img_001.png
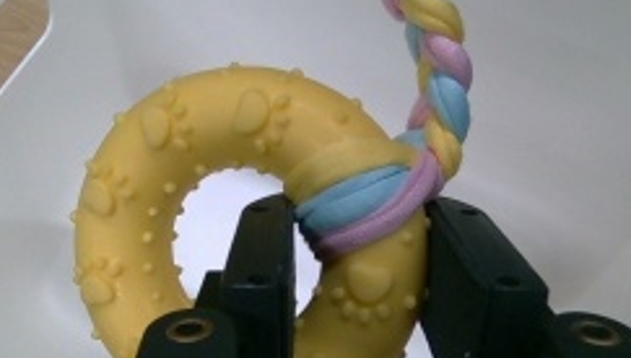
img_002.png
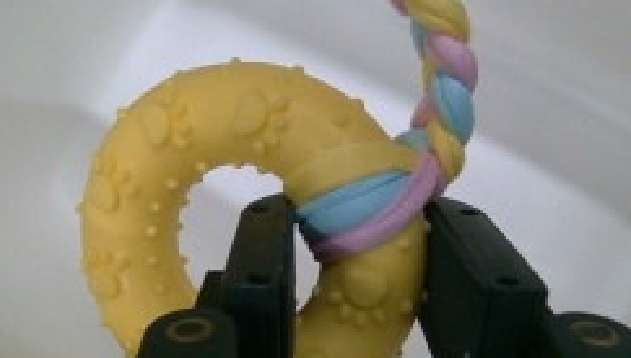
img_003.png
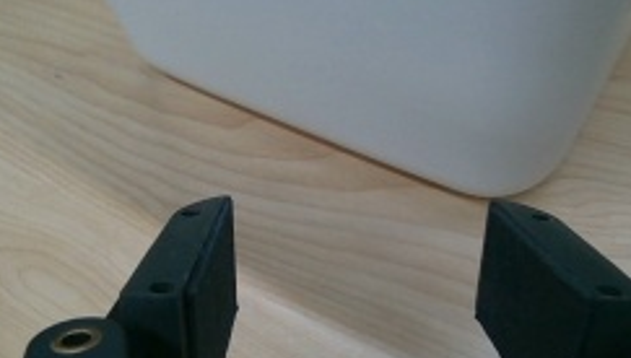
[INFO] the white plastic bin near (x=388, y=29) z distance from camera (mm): 194
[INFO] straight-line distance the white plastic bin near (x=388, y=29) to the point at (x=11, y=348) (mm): 209
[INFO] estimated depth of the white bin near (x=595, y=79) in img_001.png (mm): 196
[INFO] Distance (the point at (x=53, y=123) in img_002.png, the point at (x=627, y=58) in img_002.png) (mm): 219
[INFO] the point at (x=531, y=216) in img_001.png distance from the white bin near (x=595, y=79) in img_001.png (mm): 85
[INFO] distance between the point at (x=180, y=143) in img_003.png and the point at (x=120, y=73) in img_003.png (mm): 74
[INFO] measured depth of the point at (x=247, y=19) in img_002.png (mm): 247
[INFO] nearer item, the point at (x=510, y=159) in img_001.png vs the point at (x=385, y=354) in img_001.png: point at (x=385, y=354) in img_001.png
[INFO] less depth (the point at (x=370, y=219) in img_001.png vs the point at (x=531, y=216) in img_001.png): point at (x=370, y=219) in img_001.png
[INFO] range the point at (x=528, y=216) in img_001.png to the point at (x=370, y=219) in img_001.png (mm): 193
